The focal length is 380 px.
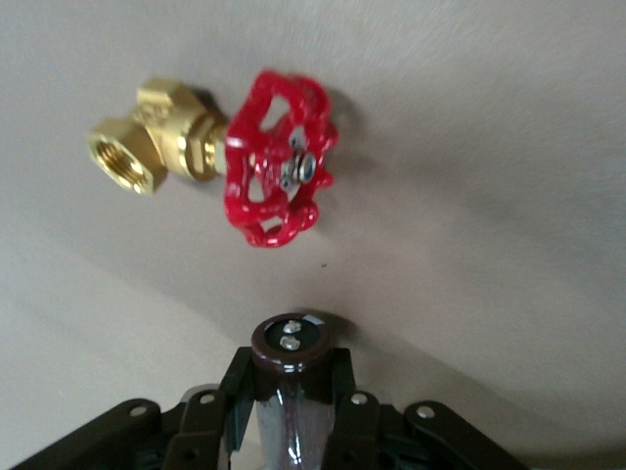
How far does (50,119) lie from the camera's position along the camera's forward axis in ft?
0.54

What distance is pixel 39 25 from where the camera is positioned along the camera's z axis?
5.88 inches

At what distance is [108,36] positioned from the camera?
0.14m

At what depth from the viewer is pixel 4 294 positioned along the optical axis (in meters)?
0.22

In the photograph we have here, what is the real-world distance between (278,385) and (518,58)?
130 mm

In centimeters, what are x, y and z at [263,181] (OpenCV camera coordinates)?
(-1.3, -1.5, 9.6)

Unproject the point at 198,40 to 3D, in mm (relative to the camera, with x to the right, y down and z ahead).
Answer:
(-42, -70, 132)

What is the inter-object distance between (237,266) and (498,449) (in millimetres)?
114

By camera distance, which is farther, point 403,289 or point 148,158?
point 403,289

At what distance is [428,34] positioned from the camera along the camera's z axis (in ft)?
0.36

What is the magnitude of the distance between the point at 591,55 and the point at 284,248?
0.12 m

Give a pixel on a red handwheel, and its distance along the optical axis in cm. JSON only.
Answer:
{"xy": [278, 163], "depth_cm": 9.5}

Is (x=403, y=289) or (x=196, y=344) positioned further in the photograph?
(x=196, y=344)

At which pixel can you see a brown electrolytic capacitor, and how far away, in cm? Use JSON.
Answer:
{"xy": [291, 356], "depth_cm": 13.5}

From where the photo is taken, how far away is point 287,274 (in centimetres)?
15.8

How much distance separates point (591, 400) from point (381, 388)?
3.05 inches

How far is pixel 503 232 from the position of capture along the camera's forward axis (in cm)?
12.6

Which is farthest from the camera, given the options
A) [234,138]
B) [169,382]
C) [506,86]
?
[169,382]

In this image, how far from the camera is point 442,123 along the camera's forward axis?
4.69 inches
